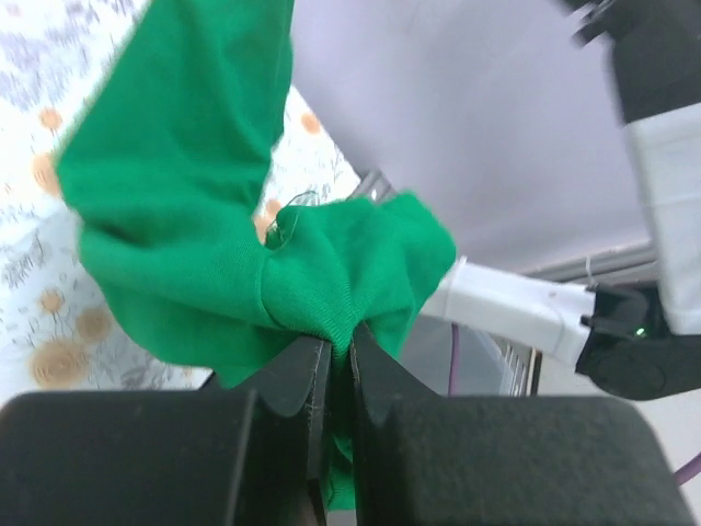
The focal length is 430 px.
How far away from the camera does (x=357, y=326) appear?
122 mm

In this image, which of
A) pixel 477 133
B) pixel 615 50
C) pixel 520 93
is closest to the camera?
pixel 615 50

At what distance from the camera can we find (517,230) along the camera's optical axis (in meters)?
0.715

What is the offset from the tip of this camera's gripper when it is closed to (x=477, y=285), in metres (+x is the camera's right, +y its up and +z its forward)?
(0.132, 0.000, 0.264)

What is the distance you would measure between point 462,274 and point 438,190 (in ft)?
1.086

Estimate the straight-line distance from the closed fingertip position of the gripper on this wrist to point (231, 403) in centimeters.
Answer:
11.1

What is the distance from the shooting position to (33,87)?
15.43 inches

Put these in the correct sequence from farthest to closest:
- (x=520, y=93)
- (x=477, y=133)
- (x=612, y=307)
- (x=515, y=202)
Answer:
1. (x=515, y=202)
2. (x=477, y=133)
3. (x=520, y=93)
4. (x=612, y=307)

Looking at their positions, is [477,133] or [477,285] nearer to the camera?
[477,285]

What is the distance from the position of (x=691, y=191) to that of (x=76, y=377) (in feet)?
1.576

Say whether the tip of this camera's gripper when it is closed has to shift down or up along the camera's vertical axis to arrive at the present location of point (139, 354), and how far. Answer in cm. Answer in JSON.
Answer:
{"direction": "down", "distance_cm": 6.4}

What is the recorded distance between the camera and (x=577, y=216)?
65.7cm

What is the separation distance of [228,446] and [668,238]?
0.358m

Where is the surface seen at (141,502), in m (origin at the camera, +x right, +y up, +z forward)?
(-0.014, -0.016, 0.029)

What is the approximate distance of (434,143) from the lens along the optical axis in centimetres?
67.2

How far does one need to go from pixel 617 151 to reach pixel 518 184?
0.444 ft

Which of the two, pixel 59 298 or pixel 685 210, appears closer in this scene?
pixel 685 210

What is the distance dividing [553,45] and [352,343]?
56.8cm

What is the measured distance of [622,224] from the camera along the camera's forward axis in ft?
2.080

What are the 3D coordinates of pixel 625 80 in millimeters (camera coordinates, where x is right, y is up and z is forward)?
(168, 110, 251)

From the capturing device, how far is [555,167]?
0.620 metres

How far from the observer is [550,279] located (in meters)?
0.715

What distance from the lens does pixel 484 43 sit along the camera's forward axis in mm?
553

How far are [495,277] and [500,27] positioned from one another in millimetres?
335

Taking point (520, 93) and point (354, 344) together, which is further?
point (520, 93)

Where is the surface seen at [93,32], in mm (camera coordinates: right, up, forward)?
(-262, 247, 447)

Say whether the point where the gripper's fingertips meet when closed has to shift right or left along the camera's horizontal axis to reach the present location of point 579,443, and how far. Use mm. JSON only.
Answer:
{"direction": "right", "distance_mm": 19}
